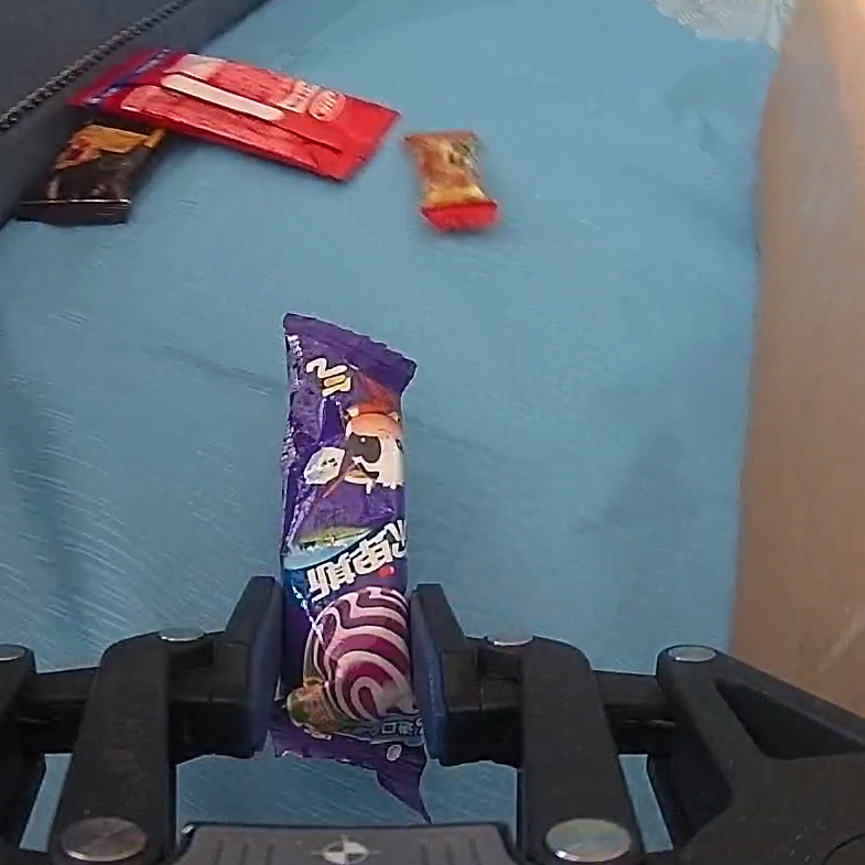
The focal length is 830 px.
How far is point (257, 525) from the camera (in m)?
0.217
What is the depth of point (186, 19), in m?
0.420
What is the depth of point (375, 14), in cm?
44.7
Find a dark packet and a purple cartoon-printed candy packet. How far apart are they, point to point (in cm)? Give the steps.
Dark packet: pixel (95, 174), depth: about 32.4 cm
Purple cartoon-printed candy packet: pixel (346, 616), depth: about 12.5 cm
Gap across the image: about 16.7 cm
Depth gap = 32.4 - 12.5 = 19.9 cm
Distance = sqrt(gap across the image^2 + depth gap^2) = sqrt(16.7^2 + 19.9^2) = 26.0 cm
